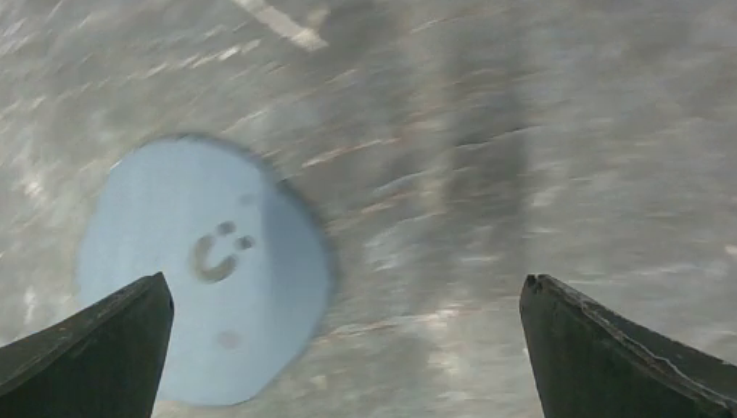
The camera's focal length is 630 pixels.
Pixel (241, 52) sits 19.3 cm from the camera.
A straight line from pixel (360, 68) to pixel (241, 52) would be 3.7 cm long.
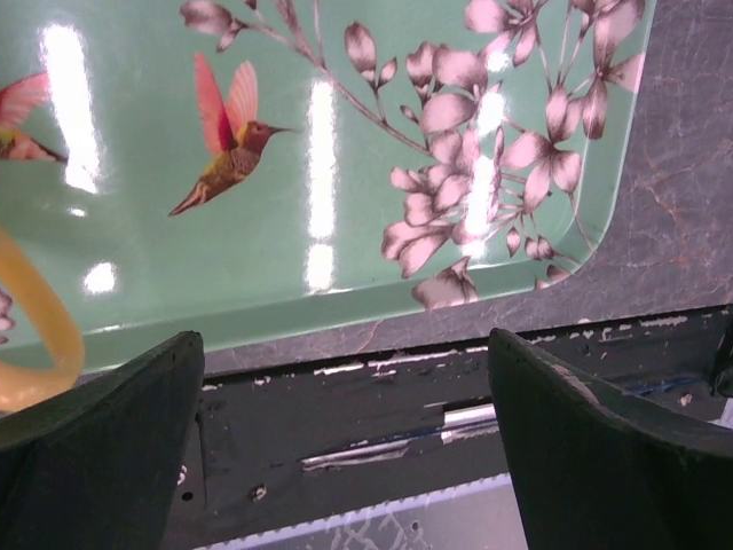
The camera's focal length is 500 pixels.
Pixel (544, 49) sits 25.0 cm from the camera.
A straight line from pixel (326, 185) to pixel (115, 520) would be 17.4 cm long.
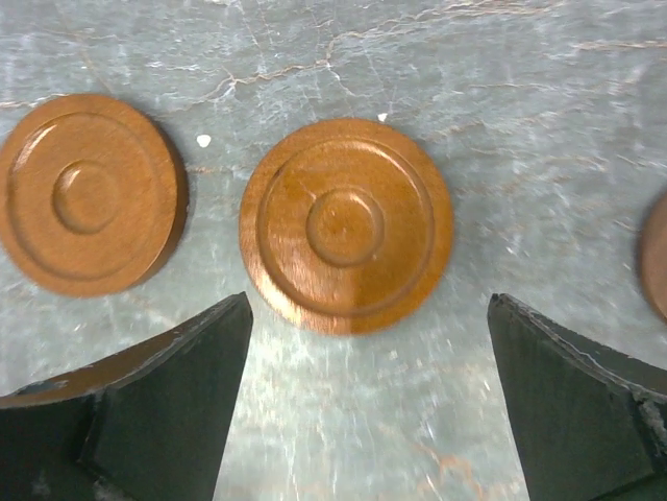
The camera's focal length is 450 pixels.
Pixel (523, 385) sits 11.2 cm from the camera.
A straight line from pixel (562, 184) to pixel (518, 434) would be 14.6 cm long.
